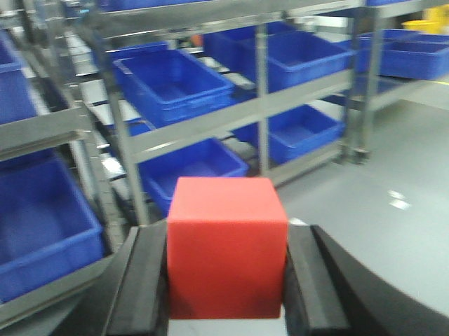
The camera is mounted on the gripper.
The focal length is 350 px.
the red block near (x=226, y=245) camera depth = 93 mm
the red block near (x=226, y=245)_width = 32 mm
